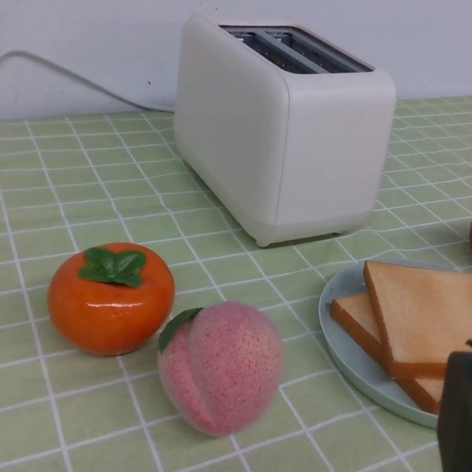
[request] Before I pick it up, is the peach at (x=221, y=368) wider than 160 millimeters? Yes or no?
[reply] No
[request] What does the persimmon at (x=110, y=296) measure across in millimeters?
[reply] 83 millimeters
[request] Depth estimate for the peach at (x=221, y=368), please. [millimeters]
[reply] 337 millimeters
